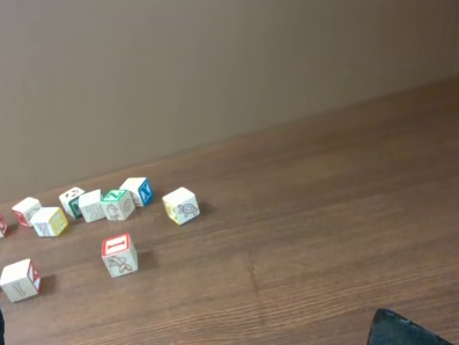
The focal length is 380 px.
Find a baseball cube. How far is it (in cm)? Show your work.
Position in the image: (117, 247)
Edges: (113, 237), (125, 274)
Size in the image = sqrt((125 - 113)^2 + (274 - 237)^2) = 39 px
True size: about 4.0 cm
Depth = focal length * true size / size in the image = 380 * 4.0 / 39 = 39.0 cm
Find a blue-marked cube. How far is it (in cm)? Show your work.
Position in the image: (138, 185)
Edges: (129, 178), (150, 202)
Size in the image = sqrt((150 - 129)^2 + (202 - 178)^2) = 32 px
True size: about 4.3 cm
Depth = focal length * true size / size in the image = 380 * 4.3 / 32 = 51.1 cm
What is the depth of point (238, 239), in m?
0.401
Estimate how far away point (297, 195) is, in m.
0.444
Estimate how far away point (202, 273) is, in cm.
37.0
